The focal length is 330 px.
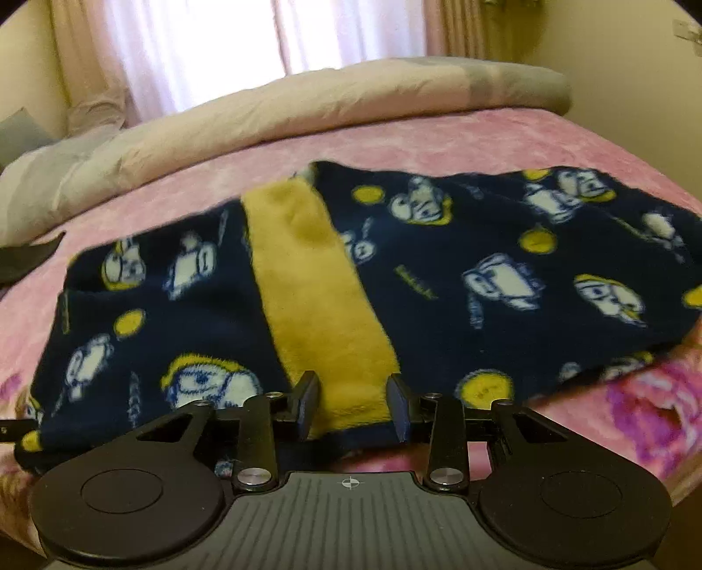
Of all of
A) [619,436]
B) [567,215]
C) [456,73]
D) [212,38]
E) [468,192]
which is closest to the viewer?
[619,436]

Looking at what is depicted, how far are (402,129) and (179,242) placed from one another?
20.41 inches

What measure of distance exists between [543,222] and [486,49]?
195.5 centimetres

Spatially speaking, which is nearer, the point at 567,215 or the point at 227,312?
the point at 227,312

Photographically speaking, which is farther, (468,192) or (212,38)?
(212,38)

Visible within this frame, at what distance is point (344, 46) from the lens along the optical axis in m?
1.370

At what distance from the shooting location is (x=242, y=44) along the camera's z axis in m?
1.273

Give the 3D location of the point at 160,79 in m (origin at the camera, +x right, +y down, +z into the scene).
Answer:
(-1.076, -1.274, 1.293)

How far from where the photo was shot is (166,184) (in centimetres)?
59.3

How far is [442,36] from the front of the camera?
4.346 feet

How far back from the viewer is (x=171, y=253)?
0.809ft

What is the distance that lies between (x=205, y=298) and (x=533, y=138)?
0.607 m

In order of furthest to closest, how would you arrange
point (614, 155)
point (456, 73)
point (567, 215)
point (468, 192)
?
point (456, 73) → point (614, 155) → point (468, 192) → point (567, 215)

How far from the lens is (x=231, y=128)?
608 millimetres

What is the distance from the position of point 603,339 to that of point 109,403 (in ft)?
0.979

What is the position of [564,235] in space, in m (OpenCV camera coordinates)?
(0.165, -0.054, 0.213)

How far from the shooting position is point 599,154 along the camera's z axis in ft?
1.380

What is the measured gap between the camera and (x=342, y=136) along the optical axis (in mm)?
599

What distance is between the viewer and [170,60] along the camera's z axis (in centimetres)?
123.5

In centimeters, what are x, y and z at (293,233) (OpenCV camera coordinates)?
(-4.1, -5.0, 22.4)

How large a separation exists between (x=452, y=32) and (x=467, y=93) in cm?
127.6

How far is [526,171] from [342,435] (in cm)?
30.3

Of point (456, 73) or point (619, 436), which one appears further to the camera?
point (456, 73)
